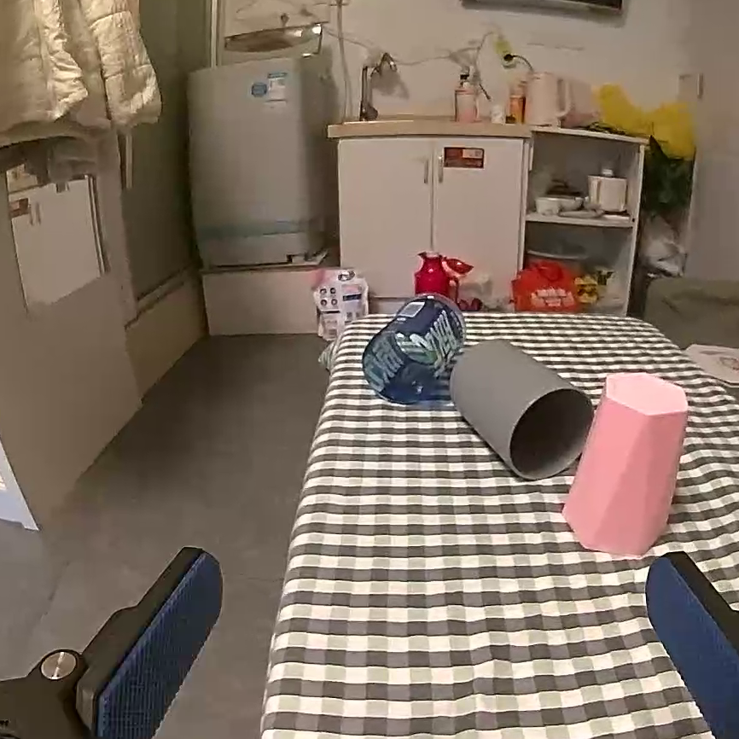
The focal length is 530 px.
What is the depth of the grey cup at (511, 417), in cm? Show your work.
Actual size ≈ 6.6 cm
Opposite edges: (491, 445), (547, 367)
Size in pixels = √((547 − 491)² + (445 − 367)²) = 96 px
Depth = focal length × actual size ÷ size in pixels = 530 × 6.6 ÷ 96 = 36.4 cm
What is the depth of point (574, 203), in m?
2.034
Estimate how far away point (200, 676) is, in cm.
70.2
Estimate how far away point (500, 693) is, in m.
0.215
